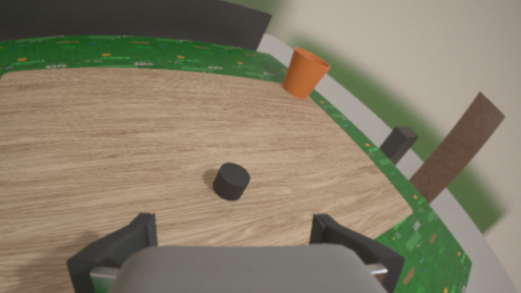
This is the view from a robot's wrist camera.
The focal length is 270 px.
the surface at (249, 160) up/down from approach axis (gripper frame):
up by 2 mm
lateral correction for the surface at (158, 139):
left
end effector lateral offset to the surface at (249, 160):
right by 28 mm
the cap distance along gripper axis:
107 mm
approach-axis distance from the jaw tips to the surface at (158, 139):
163 mm
